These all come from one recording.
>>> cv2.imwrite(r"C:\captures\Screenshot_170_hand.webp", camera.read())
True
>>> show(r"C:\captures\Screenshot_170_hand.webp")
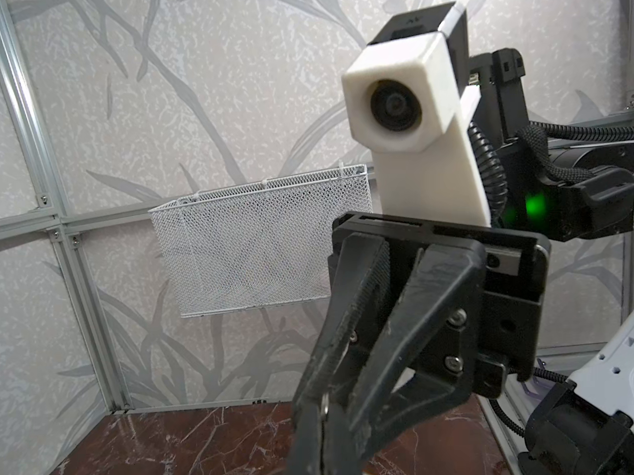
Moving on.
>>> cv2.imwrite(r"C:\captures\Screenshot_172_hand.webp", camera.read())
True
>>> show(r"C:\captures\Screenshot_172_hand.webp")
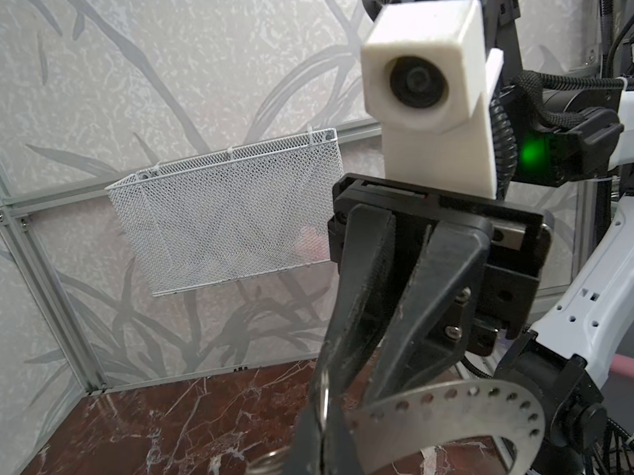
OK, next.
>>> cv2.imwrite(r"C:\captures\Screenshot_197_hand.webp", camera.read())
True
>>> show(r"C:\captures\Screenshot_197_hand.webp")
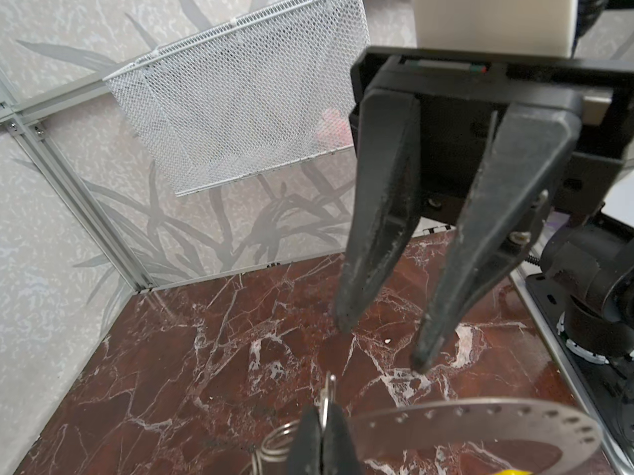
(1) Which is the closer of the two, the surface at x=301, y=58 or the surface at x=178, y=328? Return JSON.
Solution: {"answer": "surface at x=301, y=58"}
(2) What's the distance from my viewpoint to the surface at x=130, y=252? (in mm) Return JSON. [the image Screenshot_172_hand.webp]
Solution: {"answer_mm": 659}
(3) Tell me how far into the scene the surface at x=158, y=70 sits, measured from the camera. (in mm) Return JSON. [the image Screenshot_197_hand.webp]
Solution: {"answer_mm": 506}
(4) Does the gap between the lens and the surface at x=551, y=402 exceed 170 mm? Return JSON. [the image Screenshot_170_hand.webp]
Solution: {"answer": true}
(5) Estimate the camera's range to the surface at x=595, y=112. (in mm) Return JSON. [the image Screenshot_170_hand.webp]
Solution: {"answer_mm": 522}
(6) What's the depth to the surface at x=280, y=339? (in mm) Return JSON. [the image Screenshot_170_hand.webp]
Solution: {"answer_mm": 691}
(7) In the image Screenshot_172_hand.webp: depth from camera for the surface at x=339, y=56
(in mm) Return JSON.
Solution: {"answer_mm": 534}
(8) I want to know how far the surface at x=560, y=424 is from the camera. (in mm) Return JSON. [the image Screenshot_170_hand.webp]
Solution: {"answer_mm": 304}
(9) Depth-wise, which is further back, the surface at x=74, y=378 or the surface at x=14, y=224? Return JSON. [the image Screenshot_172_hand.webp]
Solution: {"answer": "surface at x=74, y=378"}
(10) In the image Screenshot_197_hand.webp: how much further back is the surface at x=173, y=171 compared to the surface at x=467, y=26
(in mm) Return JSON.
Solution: {"answer_mm": 415}
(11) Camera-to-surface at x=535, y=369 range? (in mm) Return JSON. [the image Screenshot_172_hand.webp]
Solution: {"answer_mm": 329}
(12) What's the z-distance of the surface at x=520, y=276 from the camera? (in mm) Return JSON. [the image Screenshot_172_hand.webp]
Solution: {"answer_mm": 138}
